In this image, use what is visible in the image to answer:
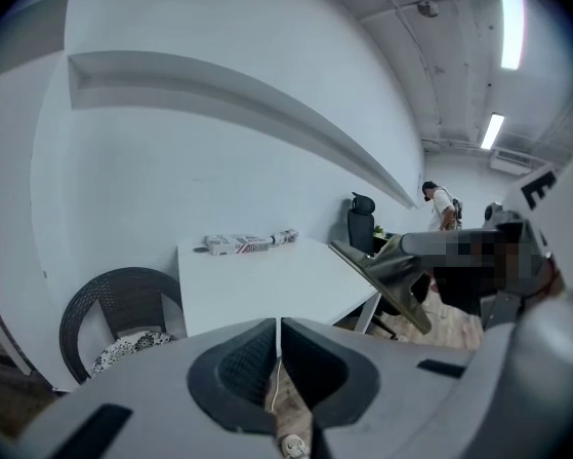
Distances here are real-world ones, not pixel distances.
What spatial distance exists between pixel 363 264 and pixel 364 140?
1286 millimetres

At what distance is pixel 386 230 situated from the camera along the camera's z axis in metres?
2.417

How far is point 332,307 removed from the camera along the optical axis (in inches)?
13.73

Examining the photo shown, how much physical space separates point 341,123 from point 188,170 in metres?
0.932

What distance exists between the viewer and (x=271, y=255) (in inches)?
25.85

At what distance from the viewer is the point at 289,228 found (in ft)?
3.233

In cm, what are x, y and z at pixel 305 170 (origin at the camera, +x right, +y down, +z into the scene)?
(12.8, -37.9, 97.3)

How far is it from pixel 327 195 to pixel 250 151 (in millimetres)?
675

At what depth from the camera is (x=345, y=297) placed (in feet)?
1.322

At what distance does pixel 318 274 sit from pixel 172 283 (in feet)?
1.929

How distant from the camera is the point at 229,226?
0.730 metres

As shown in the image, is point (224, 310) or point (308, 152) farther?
point (308, 152)

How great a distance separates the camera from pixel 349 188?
1350mm

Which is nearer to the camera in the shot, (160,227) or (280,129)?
(160,227)

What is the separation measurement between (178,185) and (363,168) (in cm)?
158.8

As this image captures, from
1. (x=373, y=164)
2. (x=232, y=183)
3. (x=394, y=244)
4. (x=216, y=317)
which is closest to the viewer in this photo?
(x=394, y=244)

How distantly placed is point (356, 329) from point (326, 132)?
4.007 feet

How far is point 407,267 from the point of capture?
153 mm

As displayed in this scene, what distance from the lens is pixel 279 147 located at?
81.4cm

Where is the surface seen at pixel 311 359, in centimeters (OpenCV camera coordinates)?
(1.5, 7.2, 6.9)

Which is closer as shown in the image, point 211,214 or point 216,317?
point 216,317

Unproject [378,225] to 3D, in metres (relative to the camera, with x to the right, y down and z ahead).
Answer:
(1.322, -0.071, 2.062)

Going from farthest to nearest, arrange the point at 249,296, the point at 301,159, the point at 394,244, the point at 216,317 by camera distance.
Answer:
the point at 301,159 → the point at 249,296 → the point at 216,317 → the point at 394,244
